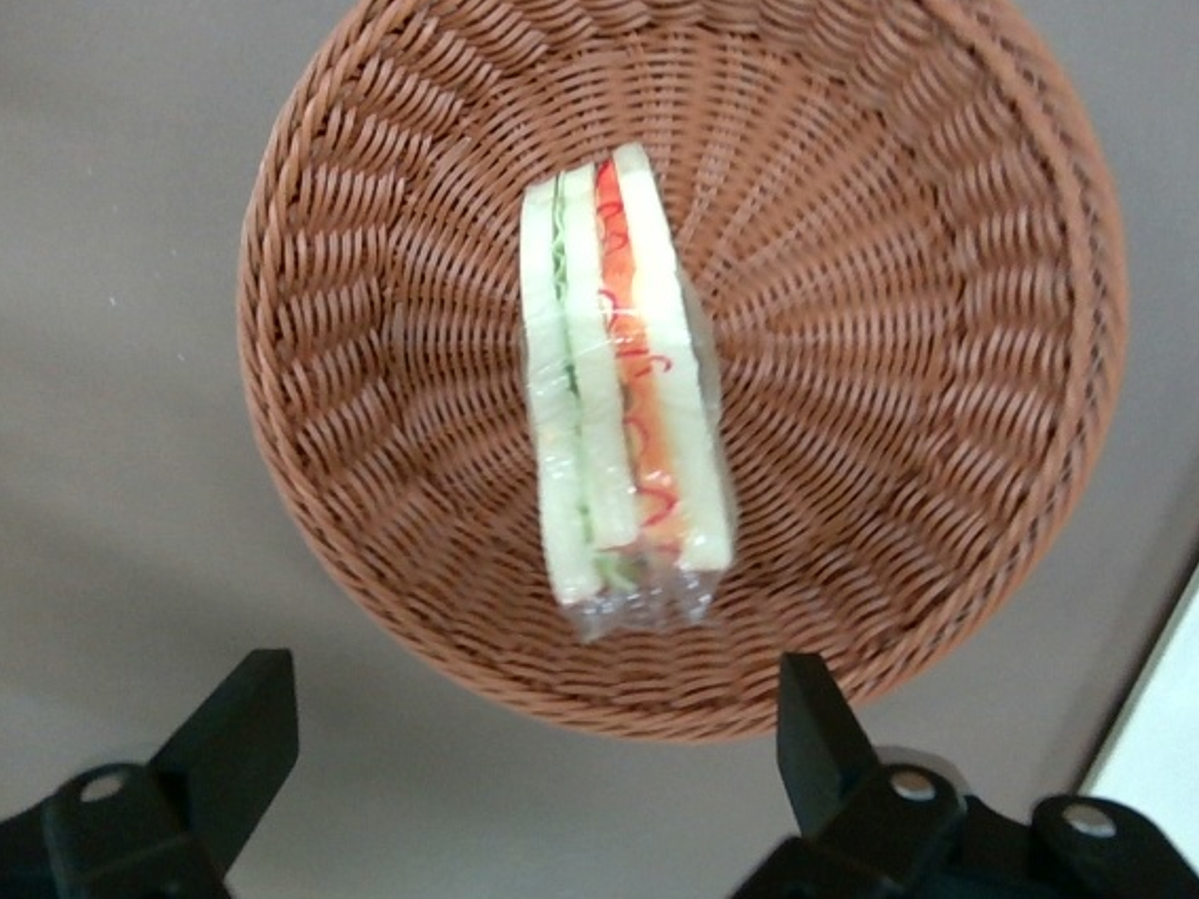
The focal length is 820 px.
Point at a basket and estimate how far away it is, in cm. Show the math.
Location: (874, 147)
Edges: (240, 312), (1123, 312)
Size in pixels = 1123 - 240 = 883 px
Real size ≈ 28.7 cm
Distance from the camera = focal length * real size / size in pixels = 820 * 28.7 / 883 = 26.7 cm
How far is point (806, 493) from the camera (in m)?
0.32
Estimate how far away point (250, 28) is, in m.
0.31
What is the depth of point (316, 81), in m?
0.26
